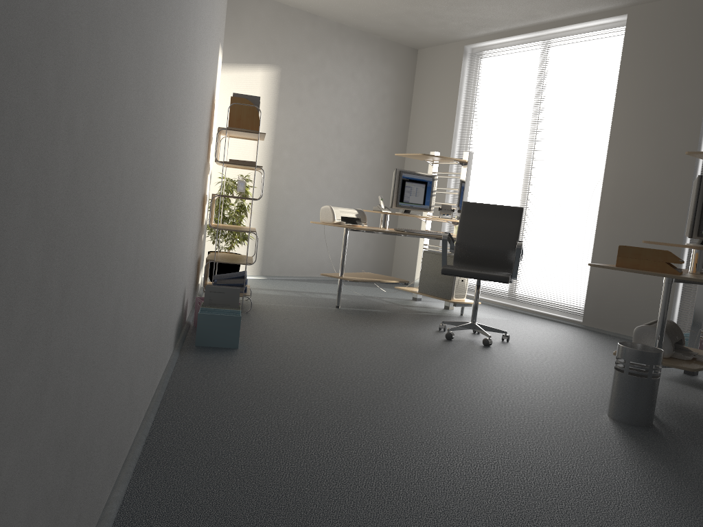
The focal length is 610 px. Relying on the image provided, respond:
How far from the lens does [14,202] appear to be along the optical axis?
0.76 meters

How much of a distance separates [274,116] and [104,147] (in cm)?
563

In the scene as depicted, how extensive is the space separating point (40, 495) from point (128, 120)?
840 millimetres

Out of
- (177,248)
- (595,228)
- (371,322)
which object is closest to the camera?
(177,248)

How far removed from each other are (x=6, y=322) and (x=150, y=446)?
1.44 m

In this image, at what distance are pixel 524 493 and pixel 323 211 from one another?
12.2 ft

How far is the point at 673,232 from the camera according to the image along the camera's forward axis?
5.18 meters

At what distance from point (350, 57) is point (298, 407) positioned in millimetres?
5457

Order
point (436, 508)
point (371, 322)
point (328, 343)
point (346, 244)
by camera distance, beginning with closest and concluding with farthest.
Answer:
point (436, 508), point (328, 343), point (371, 322), point (346, 244)

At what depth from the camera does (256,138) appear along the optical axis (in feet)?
16.6

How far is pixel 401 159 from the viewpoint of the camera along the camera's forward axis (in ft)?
25.8

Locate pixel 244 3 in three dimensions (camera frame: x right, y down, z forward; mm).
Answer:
(-1103, -2684, 6289)

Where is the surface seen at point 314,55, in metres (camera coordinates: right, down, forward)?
(-0.41, -2.35, 6.87)

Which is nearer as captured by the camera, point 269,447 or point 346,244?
point 269,447

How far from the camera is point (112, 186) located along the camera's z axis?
134 centimetres

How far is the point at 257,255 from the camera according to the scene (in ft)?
22.3

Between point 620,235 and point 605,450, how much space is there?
11.4 ft

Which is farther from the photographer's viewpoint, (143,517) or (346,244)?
(346,244)

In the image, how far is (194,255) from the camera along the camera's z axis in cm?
423

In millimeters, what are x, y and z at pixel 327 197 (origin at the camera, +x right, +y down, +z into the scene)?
(-282, -780, 7246)

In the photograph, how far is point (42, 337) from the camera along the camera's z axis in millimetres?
935

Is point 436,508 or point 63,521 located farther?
point 436,508

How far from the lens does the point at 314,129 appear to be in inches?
276
